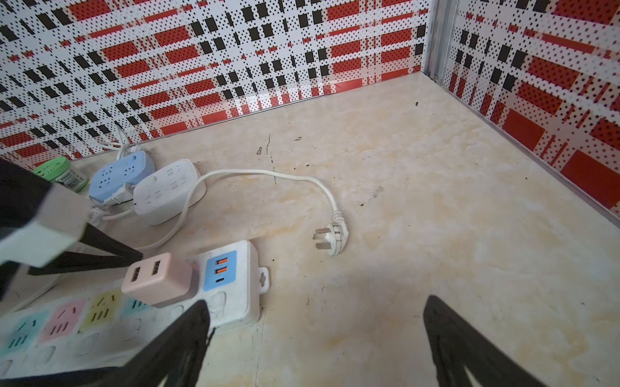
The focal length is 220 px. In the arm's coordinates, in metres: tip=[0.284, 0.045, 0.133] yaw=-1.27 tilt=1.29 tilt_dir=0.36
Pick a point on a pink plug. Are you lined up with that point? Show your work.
Pink plug: pixel (158, 277)
Spot straight below the gripper: (341, 369)
Offset right in the image ~ -0.139 m
Offset up in the image ~ 0.051 m
Image right, in the arm's axes = (cos(yaw), sin(yaw)) = (cos(-1.27), sin(-1.27)) = (0.296, -0.955)
Image up, in the arm's axes = (-sin(yaw), cos(yaw)) = (0.955, 0.296)
Move = offset right * image right + offset up * image up = -0.139 * (0.296, -0.955) + 0.051 * (0.955, 0.296) = (0.008, 0.148) m
New position = tip + move = (0.284, 0.045) + (0.008, 0.148) = (0.292, 0.193) m
Distance to move = sqrt(0.008**2 + 0.148**2) = 0.148 m
Lined up (within 0.02 m)? 0.148 >= 0.02, so no
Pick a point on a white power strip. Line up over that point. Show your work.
White power strip: pixel (162, 191)
Spot straight below the gripper: (341, 369)
Offset right in the image ~ -0.250 m
Offset up in the image ~ 0.210 m
Image right, in the arm's axes = (cos(yaw), sin(yaw)) = (cos(-1.27), sin(-1.27)) = (0.296, -0.955)
Image up, in the arm's axes = (-sin(yaw), cos(yaw)) = (0.955, 0.296)
Move = offset right * image right + offset up * image up = -0.250 * (0.296, -0.955) + 0.210 * (0.955, 0.296) = (0.127, 0.301) m
New position = tip + move = (0.284, 0.045) + (0.127, 0.301) = (0.411, 0.346) m
Distance to move = sqrt(0.127**2 + 0.301**2) = 0.327 m
Lined up before moving (within 0.02 m)? 0.327 >= 0.02, so no
